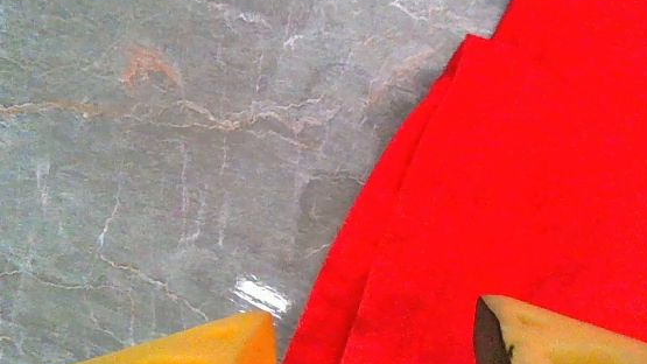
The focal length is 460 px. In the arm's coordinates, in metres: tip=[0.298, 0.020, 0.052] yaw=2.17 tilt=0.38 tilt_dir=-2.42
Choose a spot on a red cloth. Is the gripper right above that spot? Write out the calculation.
Red cloth: at (563, 176)
Where the gripper would land: (381, 257)
Gap right in the picture ≈ 0.051 m
Gap up in the picture ≈ 0.023 m
Picture right, in the arm's axes = (cos(yaw), sin(yaw)) = (cos(2.17), sin(2.17)) = (-0.564, 0.826)
Picture up, in the arm's axes = (-sin(yaw), cos(yaw)) = (-0.826, -0.564)
Move = gap right * picture right + gap up * picture up = 0.051 * (-0.564, 0.826) + 0.023 * (-0.826, -0.564) = (-0.048, 0.029) m
Goal = tip + move = (0.298, 0.020) + (-0.048, 0.029) = (0.250, 0.049) m
Distance to move = sqrt((-0.048)^2 + 0.029^2) = 0.056 m
Lined up (within 0.02 m)? 0.056 >= 0.02, so no
